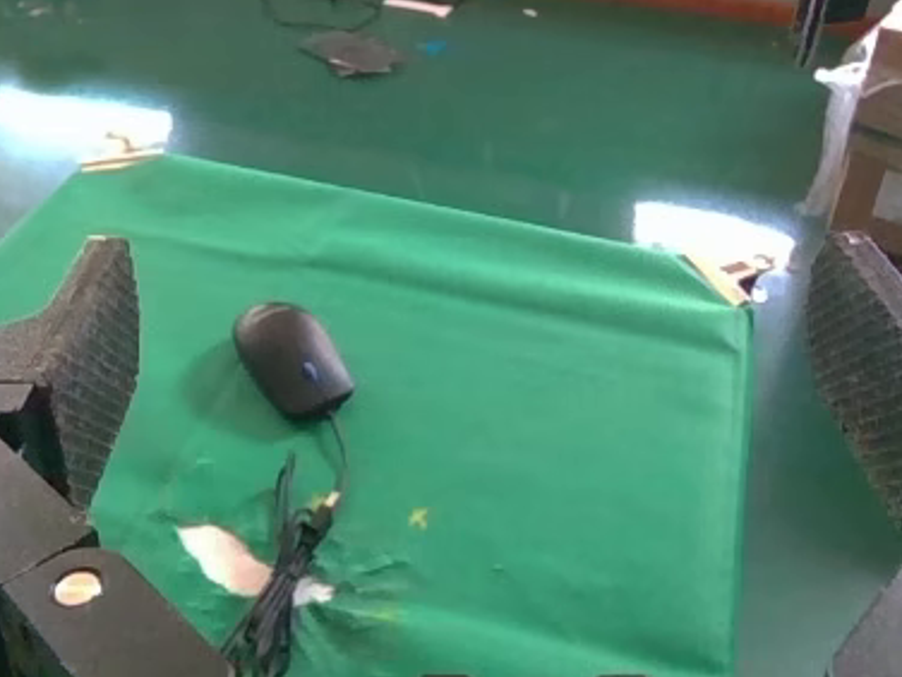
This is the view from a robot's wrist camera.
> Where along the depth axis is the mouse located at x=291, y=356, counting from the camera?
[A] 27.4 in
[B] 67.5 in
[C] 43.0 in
[A] 27.4 in
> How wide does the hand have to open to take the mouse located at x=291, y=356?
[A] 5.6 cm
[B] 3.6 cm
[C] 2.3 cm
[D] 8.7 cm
[A] 5.6 cm
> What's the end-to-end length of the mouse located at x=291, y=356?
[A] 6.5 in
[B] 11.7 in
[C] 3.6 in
[C] 3.6 in
